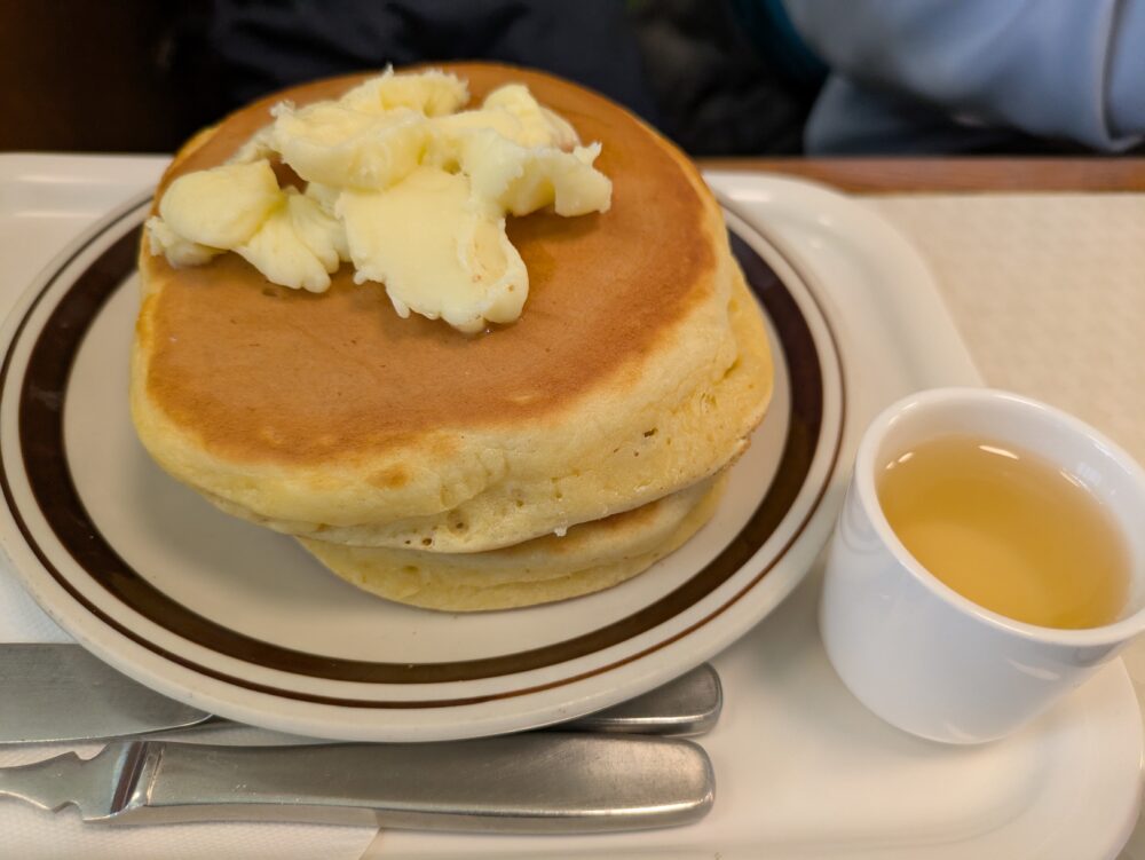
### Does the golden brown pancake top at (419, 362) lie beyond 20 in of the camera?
nope

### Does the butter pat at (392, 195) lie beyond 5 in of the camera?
yep

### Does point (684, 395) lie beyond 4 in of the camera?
yep

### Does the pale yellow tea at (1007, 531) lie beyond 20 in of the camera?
nope

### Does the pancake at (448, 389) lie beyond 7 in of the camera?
yep

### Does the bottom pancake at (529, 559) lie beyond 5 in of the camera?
yep

